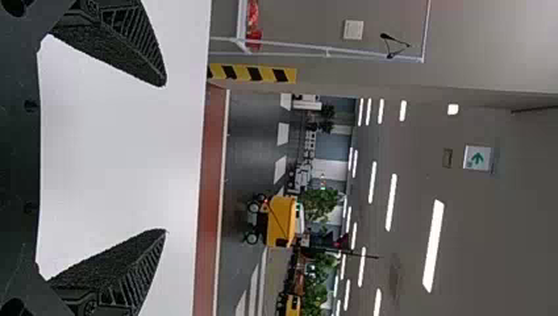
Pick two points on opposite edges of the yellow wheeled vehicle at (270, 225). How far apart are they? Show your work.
Real size ≈ 74.1 cm
Edge pixels: (269, 245), (273, 196)
Size in the image = √((273 − 269)² + (245 − 196)²) = 49 px
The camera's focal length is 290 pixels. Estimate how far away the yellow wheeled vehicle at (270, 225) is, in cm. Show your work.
Depth = focal length × real size ÷ size in the image = 290 × 74.1 ÷ 49 = 438.6 cm
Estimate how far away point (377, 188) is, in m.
8.00
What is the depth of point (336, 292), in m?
12.67
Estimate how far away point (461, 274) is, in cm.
308.9
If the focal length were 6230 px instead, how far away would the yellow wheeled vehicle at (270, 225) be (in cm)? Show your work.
Depth = focal length × real size ÷ size in the image = 6230 × 74.1 ÷ 49 = 9421.3 cm
